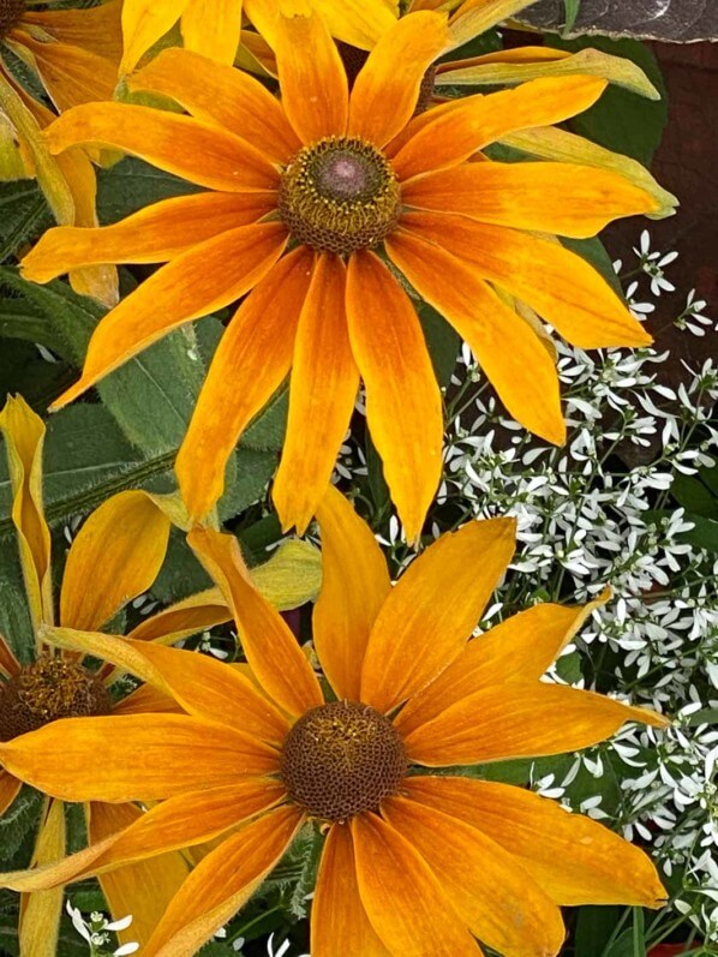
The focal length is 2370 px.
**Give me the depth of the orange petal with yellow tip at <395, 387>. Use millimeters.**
About 401 mm

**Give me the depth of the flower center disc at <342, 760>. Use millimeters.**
About 407 mm

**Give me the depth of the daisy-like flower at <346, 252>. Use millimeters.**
About 423 mm

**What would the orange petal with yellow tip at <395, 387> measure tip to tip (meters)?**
About 0.049 m

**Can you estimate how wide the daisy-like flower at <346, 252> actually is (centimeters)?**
About 9.6 cm

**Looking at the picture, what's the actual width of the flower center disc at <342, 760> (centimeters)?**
About 2.1 cm

